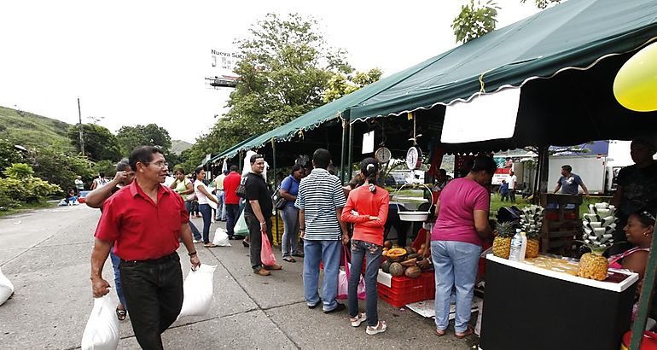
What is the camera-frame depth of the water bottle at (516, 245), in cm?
241.4
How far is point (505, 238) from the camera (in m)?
2.541
